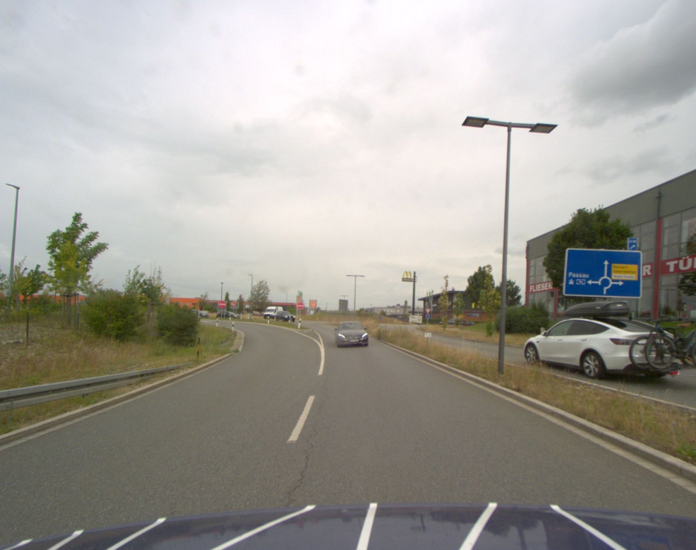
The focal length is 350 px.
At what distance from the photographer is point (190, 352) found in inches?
727

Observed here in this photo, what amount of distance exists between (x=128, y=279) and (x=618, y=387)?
51.8 meters

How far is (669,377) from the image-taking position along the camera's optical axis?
6278mm

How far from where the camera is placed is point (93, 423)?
20.6ft

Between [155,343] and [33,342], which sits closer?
[33,342]

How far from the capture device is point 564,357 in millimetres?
9479

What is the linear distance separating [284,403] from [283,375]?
4037 mm

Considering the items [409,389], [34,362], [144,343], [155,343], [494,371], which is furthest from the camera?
[155,343]

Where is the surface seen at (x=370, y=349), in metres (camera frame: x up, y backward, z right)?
(-4.09, -18.81, 1.30)

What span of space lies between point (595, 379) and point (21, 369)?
15554 millimetres

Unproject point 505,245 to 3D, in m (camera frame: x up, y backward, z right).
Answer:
(0.77, -9.40, 4.27)

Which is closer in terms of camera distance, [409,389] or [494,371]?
[409,389]

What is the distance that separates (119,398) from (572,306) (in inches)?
1615

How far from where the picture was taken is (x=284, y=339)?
91.7ft

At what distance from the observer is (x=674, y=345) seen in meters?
6.76

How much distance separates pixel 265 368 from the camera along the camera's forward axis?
12.9 meters

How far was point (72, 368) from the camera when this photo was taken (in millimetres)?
11346

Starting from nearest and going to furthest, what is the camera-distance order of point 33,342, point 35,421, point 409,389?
point 35,421 → point 409,389 → point 33,342

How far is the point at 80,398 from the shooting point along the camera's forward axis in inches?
280

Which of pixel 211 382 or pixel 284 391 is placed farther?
pixel 211 382

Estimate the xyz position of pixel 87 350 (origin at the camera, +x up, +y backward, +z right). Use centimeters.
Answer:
(-312, -1483, -1048)

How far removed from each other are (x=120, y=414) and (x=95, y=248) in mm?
19478

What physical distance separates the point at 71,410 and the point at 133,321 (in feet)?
42.0
